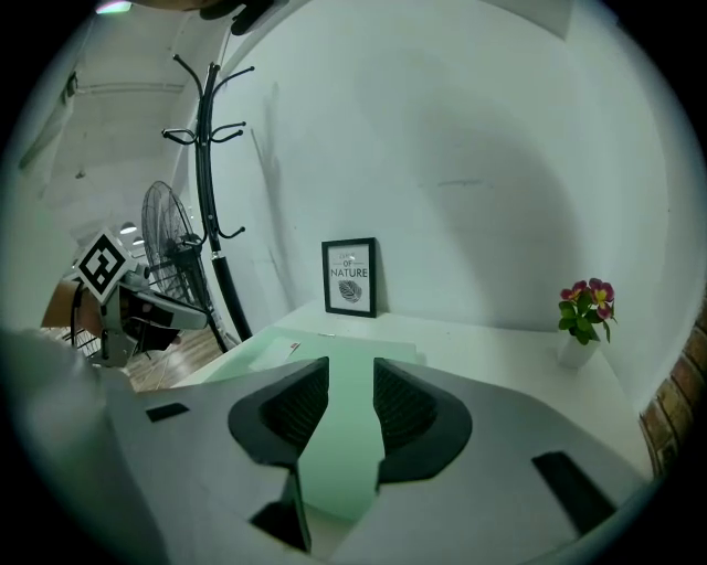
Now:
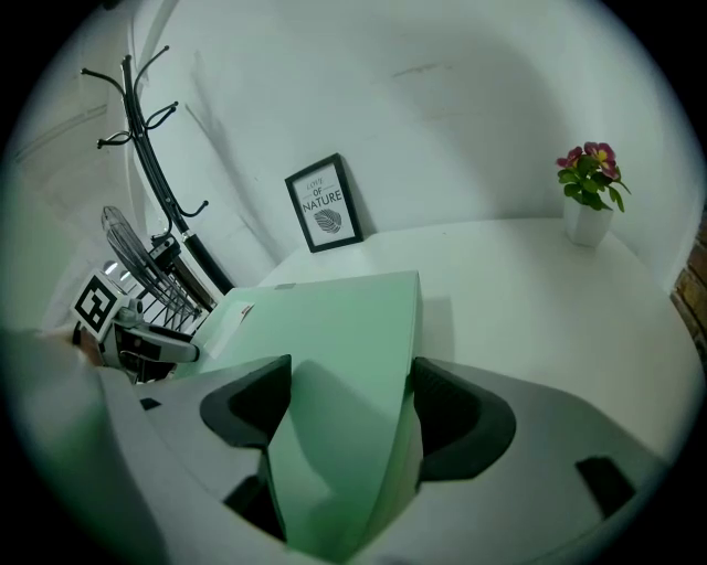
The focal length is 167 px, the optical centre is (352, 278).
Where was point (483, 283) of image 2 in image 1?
hidden
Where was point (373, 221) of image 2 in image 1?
[388, 301]
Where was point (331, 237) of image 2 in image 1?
[348, 305]
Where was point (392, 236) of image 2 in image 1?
[401, 320]
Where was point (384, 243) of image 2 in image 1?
[393, 324]
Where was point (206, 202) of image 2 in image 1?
[242, 228]
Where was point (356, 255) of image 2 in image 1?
[365, 326]
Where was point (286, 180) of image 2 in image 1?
[323, 243]
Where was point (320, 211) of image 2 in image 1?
[345, 280]
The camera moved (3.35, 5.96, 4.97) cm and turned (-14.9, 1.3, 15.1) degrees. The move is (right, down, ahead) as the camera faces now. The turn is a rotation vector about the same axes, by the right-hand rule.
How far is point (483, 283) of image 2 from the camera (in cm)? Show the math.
In image 1: hidden, so can't triangulate
Depth by eye ≈ 18.0 cm
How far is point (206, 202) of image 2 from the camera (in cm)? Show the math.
In image 1: (242, 228)
Lens distortion: too large to triangulate
Depth by eye ≈ 44.6 cm
